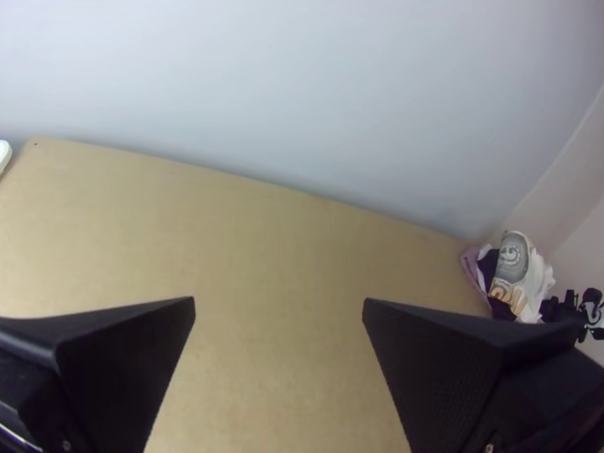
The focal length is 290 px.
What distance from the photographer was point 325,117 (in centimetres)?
59.1

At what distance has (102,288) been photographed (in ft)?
0.885

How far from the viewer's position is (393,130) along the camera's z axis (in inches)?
25.23

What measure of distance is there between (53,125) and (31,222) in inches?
14.17

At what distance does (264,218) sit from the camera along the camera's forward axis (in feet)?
1.580

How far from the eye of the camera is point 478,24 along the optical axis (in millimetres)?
448

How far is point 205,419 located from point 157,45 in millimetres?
593

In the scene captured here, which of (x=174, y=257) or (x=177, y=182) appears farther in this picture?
(x=177, y=182)

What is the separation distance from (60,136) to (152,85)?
269 mm

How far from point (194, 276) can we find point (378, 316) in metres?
0.300

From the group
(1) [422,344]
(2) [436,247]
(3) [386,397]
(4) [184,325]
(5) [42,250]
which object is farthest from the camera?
(2) [436,247]

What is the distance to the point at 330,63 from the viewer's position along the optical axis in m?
0.506

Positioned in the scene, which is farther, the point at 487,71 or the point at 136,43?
the point at 487,71

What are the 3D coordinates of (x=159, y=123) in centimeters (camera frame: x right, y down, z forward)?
(-29.3, -21.8, 52.6)

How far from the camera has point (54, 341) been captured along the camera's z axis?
36mm

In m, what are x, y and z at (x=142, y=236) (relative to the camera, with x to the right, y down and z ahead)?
(-0.213, 0.013, 0.345)

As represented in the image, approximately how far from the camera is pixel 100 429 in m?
0.041

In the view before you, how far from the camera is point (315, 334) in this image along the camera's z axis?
0.367 m

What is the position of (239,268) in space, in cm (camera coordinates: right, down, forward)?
(-8.5, 5.7, 38.8)

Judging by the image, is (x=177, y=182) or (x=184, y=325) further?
(x=177, y=182)

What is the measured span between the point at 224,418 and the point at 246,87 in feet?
1.790

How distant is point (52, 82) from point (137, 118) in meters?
0.237

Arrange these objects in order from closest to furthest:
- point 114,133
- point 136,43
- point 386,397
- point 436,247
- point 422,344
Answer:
point 422,344, point 386,397, point 136,43, point 114,133, point 436,247
